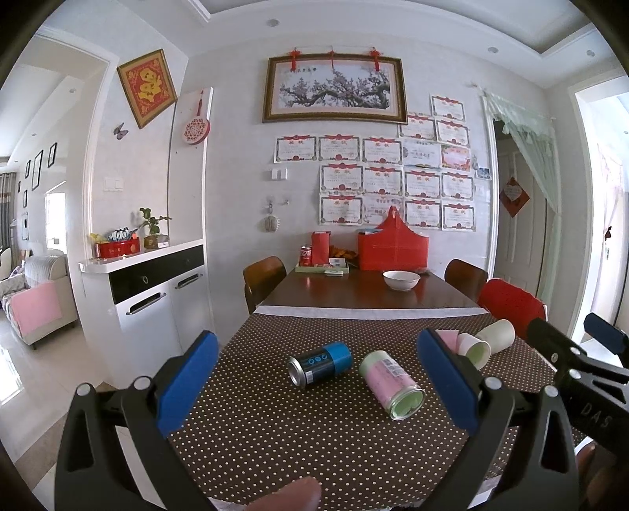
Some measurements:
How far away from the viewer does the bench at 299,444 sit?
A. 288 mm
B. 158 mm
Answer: A
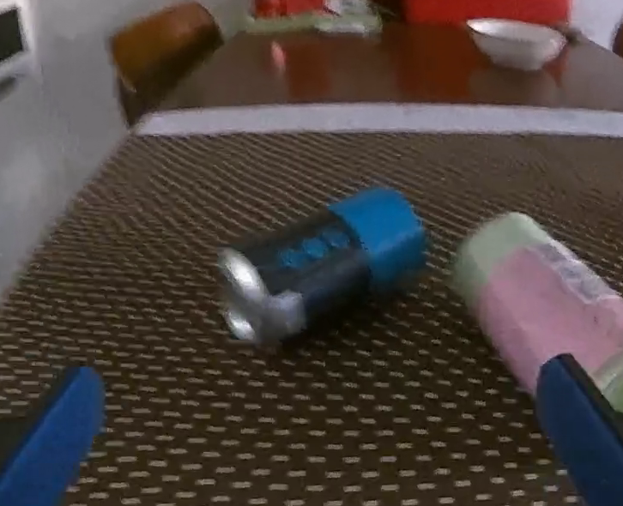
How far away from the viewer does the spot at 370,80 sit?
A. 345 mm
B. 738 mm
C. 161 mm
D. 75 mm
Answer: B
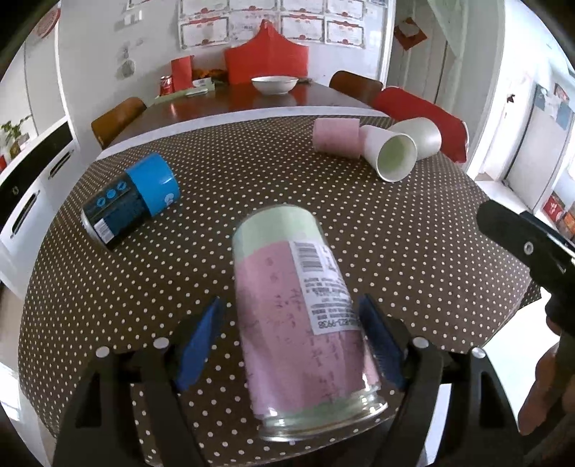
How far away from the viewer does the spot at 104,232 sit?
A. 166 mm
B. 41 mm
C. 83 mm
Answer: A
